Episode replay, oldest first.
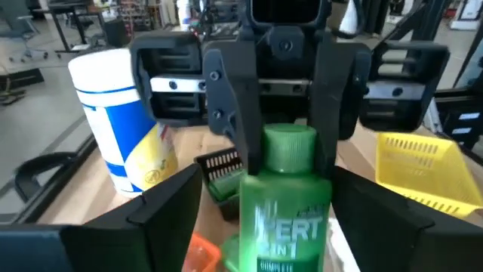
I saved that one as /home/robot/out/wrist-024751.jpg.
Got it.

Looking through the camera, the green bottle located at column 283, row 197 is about 3.4 in away.
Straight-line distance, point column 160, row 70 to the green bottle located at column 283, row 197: 4.8 in.
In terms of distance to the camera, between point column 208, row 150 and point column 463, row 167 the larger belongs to point column 208, row 150.
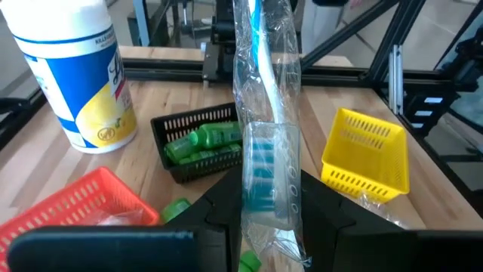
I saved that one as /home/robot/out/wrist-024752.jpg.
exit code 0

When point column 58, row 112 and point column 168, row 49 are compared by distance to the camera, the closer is point column 58, row 112.
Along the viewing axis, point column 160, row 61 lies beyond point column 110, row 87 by 10.5 in.
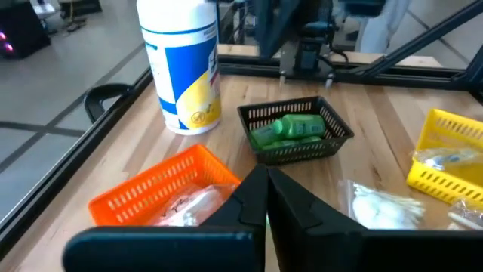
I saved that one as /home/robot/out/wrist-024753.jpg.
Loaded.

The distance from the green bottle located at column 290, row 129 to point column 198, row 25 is 7.8 in.
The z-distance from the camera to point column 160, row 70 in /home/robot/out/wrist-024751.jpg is 6.4 in.
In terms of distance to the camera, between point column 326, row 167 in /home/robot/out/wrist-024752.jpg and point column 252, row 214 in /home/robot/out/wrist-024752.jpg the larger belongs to point column 326, row 167 in /home/robot/out/wrist-024752.jpg.
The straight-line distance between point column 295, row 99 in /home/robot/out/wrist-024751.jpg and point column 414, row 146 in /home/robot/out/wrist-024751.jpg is 14.5 in.
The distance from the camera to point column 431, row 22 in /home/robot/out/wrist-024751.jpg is 20.2 in.
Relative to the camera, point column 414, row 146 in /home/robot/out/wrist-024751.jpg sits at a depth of 16.5 in.
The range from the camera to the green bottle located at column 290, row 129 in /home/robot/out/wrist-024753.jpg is 14.9 in.
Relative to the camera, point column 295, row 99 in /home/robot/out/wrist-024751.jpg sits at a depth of 6.4 in.
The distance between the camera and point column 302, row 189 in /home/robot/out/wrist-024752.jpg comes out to 3.2 in.
